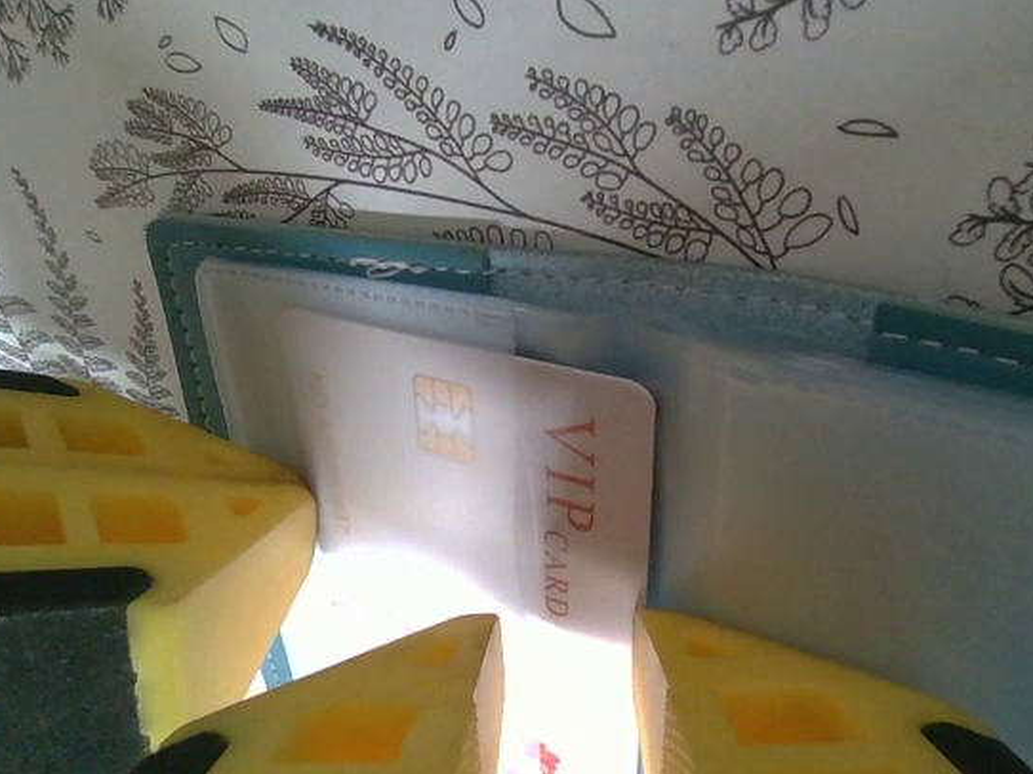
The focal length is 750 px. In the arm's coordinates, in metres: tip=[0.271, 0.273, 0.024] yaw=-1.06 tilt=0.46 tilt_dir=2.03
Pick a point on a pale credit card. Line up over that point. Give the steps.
Pale credit card: pixel (481, 477)
Where the gripper would land: (581, 625)
Gap right in the picture ≈ -0.014 m
Gap up in the picture ≈ 0.019 m
Picture right, in the arm's axes = (cos(yaw), sin(yaw)) = (cos(-1.06), sin(-1.06)) = (0.489, -0.872)
Picture up, in the arm's axes = (-sin(yaw), cos(yaw)) = (0.872, 0.489)
Move = gap right · picture right + gap up · picture up = -0.014 · (0.489, -0.872) + 0.019 · (0.872, 0.489) = (0.010, 0.021) m
Target = tip + move = (0.271, 0.273) + (0.010, 0.021) = (0.281, 0.294) m
Length of the move = √(0.010² + 0.021²) = 0.023 m
Lined up already (within 0.02 m)? 0.023 ≥ 0.02, so no
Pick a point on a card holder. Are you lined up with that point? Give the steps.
Card holder: pixel (908, 490)
Where the gripper would land: (581, 625)
Gap right in the picture ≈ 0.034 m
Gap up in the picture ≈ 0.032 m
Picture right, in the arm's axes = (cos(yaw), sin(yaw)) = (cos(-1.06), sin(-1.06)) = (0.489, -0.872)
Picture up, in the arm's axes = (-sin(yaw), cos(yaw)) = (0.872, 0.489)
Move = gap right · picture right + gap up · picture up = 0.034 · (0.489, -0.872) + 0.032 · (0.872, 0.489) = (0.045, -0.014) m
Target = tip + move = (0.271, 0.273) + (0.045, -0.014) = (0.316, 0.259) m
Length of the move = √(0.045² + (-0.014)²) = 0.047 m
Lined up (within 0.02 m)? 0.047 ≥ 0.02, so no
